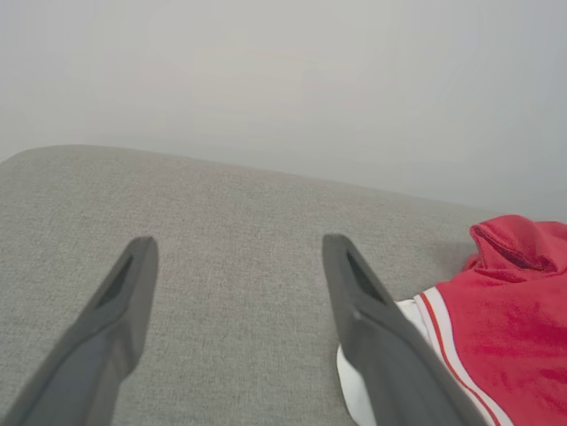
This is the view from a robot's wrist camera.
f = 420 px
[request] Tell me the distance from the viewpoint to the spot at (65, 149). Report lengths in cm.
[reply] 46.0 centimeters
[request] What distance is there between the spot at (439, 253) and the spot at (408, 270), in cm?
[reply] 4.5 centimeters
[request] What distance separates the spot at (235, 16) from the camera, in cm?
[reply] 54.6 centimeters
[request] When you look at this picture and think about how far things are from the camera, which would you say is nearer, the spot at (115, 18) or the spot at (408, 270)?
[reply] the spot at (408, 270)
